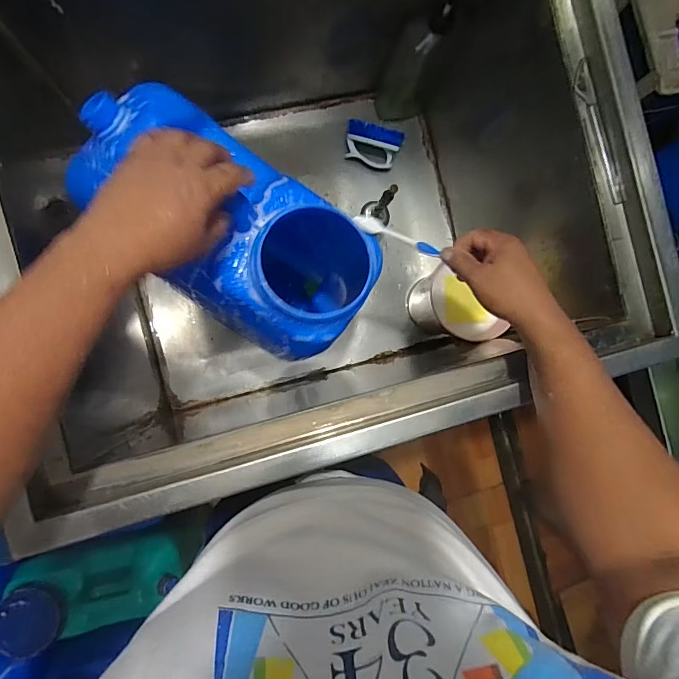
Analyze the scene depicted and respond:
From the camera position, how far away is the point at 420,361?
0.89m

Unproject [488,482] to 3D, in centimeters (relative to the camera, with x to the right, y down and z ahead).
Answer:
(50.0, 48.0, 144.4)

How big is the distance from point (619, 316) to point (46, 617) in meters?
1.15

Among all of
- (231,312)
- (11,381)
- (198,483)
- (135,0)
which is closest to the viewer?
(11,381)

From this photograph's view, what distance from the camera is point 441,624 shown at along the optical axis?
0.809 feet

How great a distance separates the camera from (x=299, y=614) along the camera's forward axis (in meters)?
0.27

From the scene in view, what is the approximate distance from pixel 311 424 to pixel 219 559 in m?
0.16

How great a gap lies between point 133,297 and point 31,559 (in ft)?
1.94

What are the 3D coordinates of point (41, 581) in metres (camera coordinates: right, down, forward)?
(-0.606, 0.492, 0.877)

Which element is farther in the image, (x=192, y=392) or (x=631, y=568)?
(x=192, y=392)

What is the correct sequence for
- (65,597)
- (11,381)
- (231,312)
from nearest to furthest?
(11,381), (231,312), (65,597)

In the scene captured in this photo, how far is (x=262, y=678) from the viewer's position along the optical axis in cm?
21.7

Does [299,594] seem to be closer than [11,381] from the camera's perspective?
No

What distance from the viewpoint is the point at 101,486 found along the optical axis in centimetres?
42.0

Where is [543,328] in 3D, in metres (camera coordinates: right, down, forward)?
(0.184, -0.010, 0.389)

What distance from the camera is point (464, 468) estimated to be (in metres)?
1.43

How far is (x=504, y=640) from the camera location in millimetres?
228

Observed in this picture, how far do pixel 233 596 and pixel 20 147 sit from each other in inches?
25.69

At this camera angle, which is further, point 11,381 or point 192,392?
point 192,392

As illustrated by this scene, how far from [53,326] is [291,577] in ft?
0.74

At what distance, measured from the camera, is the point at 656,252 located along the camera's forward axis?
0.48 meters

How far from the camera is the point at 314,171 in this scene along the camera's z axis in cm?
85.6

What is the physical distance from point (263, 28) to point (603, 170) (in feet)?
2.31
